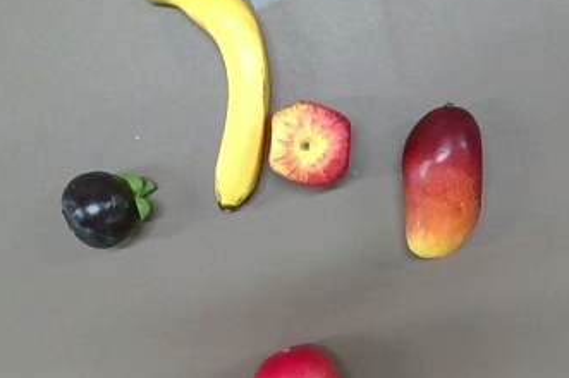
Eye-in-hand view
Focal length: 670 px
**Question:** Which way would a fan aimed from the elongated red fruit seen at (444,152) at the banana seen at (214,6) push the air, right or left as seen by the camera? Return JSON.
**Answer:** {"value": "left"}

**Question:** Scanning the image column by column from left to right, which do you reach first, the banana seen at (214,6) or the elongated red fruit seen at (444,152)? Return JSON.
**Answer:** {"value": "the banana"}

